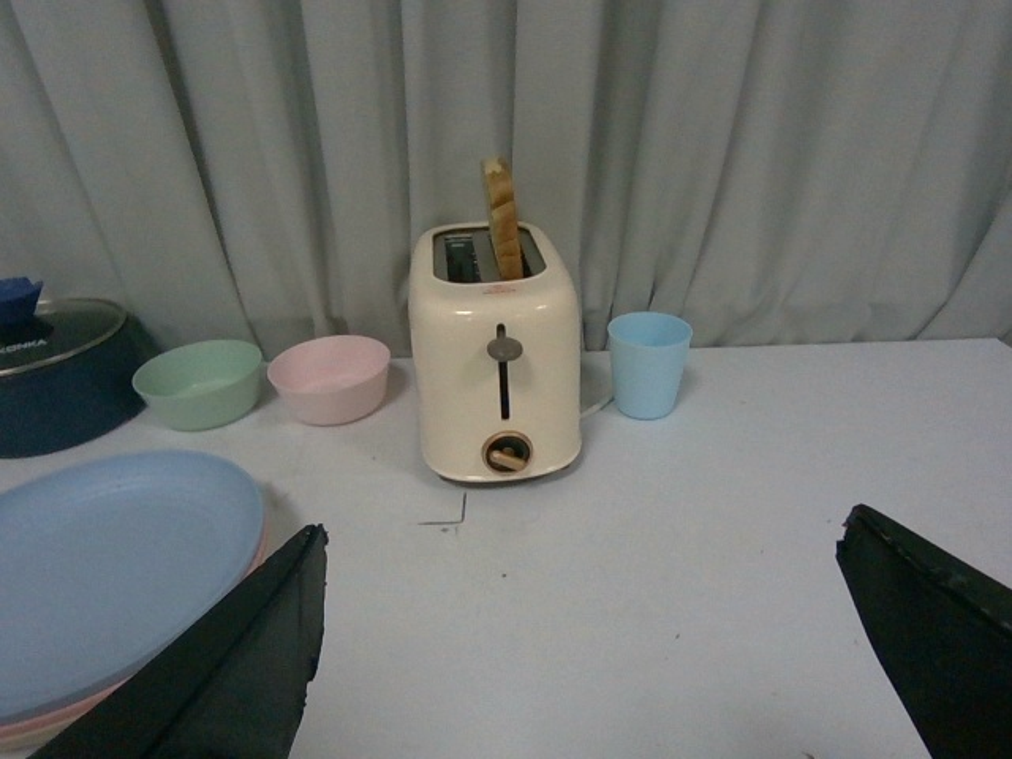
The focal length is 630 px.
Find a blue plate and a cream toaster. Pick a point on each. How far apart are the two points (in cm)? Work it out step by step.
Blue plate: at (120, 546), depth ≈ 45.4 cm
Cream toaster: at (494, 339), depth ≈ 44.4 cm
Offset across the image ≈ 31.0 cm
Depth offset = 45.4 - 44.4 = 1.0 cm
Distance = √(offset across the image² + depth offset²) = √(31.0² + 1.0²) = 31.0 cm
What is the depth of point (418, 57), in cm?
51.4
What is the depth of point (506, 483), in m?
0.517
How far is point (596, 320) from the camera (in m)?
0.673
